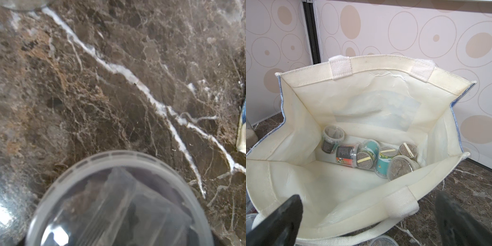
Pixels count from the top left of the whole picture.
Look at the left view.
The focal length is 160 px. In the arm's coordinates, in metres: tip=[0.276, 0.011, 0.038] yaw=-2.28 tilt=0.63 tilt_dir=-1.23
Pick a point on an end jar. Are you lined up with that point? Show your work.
End jar: pixel (118, 216)
Spot straight below the gripper: (106, 201)
Gap right in the image ≈ -0.012 m, ignoring height (the point only appears right of the landing spot because of the viewpoint)
Gap up in the image ≈ 0.017 m, ignoring height (the point only appears below the landing spot because of the viewpoint)
Image right, in the arm's axes = (cos(yaw), sin(yaw)) = (cos(-2.28), sin(-2.28)) = (-0.651, -0.759)
Image up, in the arm's axes = (-sin(yaw), cos(yaw)) = (0.759, -0.651)
Move = gap right · image right + gap up · image up = -0.012 · (-0.651, -0.759) + 0.017 · (0.759, -0.651) = (0.021, -0.002) m
New position = tip + move = (0.276, 0.011) + (0.021, -0.002) = (0.297, 0.009) m
Length of the move = √(0.021² + (-0.002)²) = 0.021 m
Lined up (within 0.02 m)? 0.021 ≥ 0.02, so no
